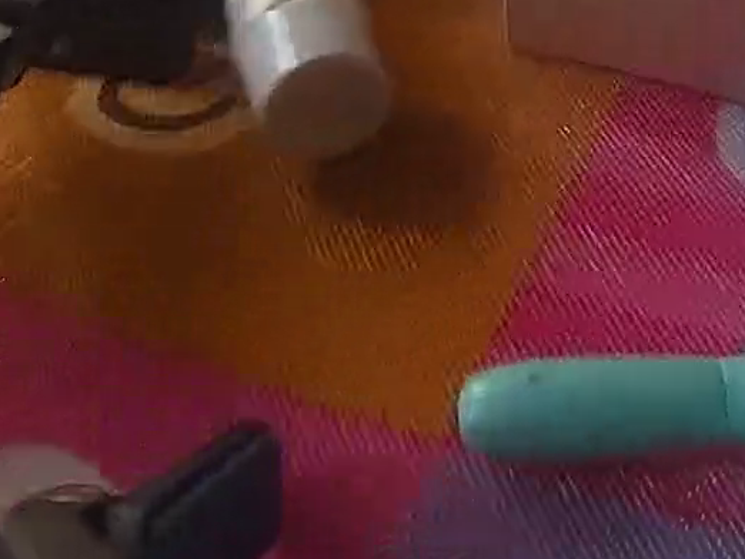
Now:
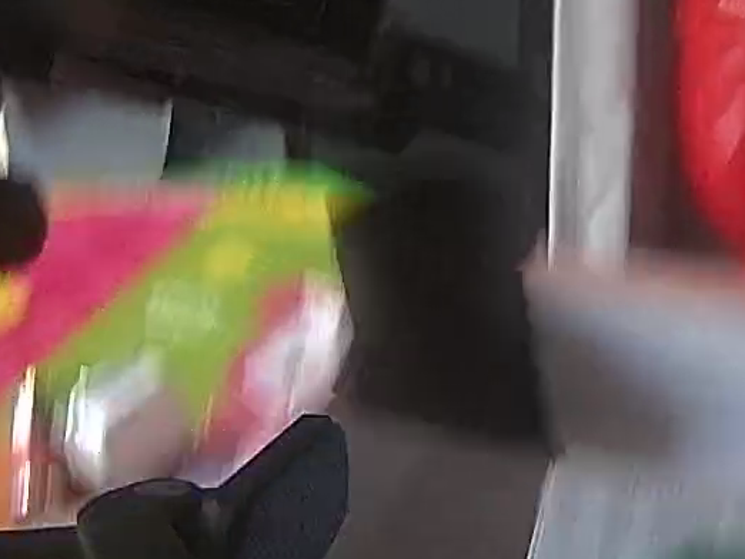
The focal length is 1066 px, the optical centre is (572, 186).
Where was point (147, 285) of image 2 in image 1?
out of view
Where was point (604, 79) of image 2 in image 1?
out of view
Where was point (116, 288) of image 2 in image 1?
out of view
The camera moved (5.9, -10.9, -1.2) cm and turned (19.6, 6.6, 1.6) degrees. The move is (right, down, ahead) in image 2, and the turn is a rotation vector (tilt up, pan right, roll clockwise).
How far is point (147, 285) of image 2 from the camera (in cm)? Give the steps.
In image 1: out of view, so can't triangulate
Depth by eye ≈ 48.7 cm
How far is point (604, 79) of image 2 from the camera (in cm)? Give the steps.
In image 1: out of view, so can't triangulate
Depth by eye ≈ 125.9 cm
